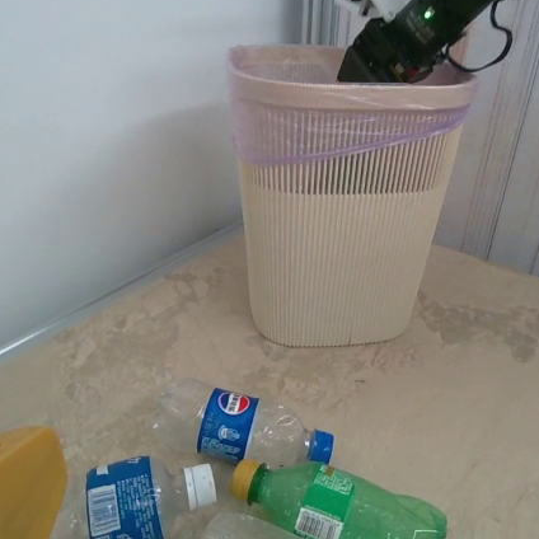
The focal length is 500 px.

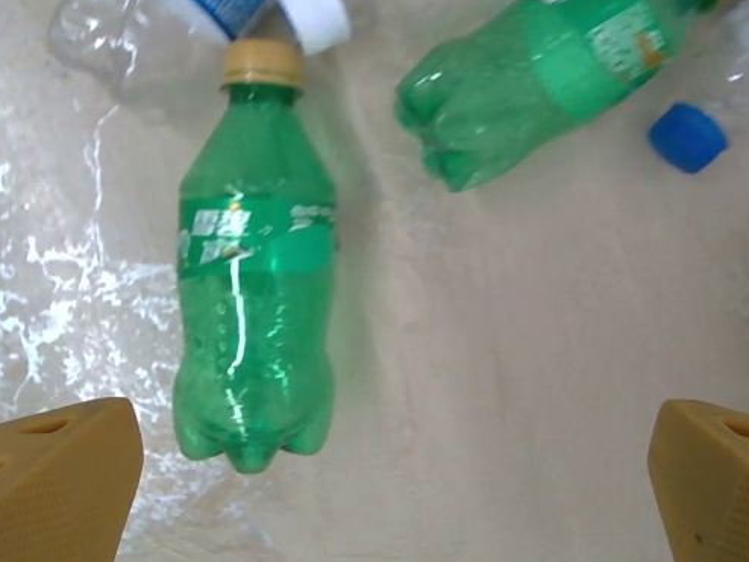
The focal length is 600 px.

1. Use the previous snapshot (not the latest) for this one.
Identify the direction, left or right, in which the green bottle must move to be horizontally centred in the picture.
left
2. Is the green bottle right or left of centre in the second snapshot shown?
left
